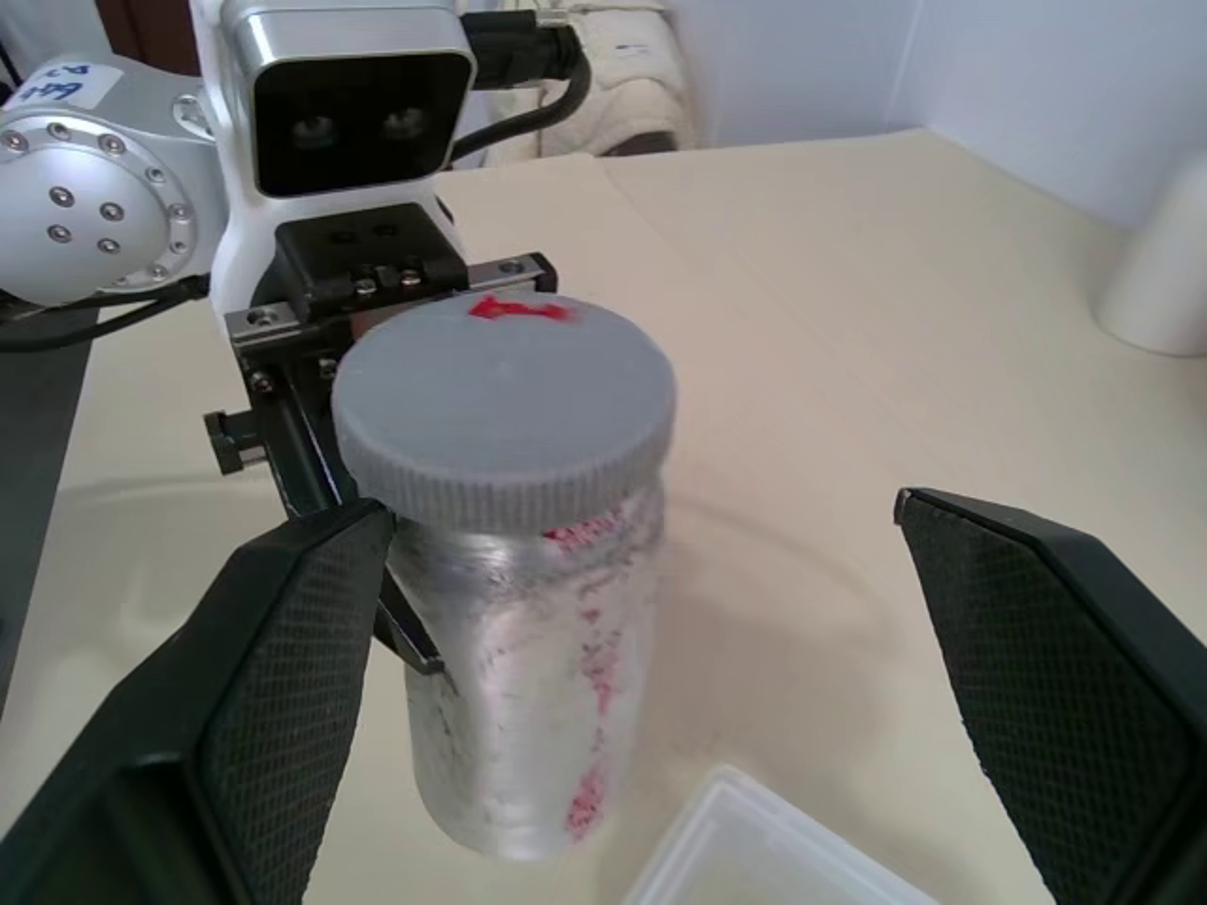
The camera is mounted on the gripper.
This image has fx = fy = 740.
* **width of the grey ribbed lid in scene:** 49 mm
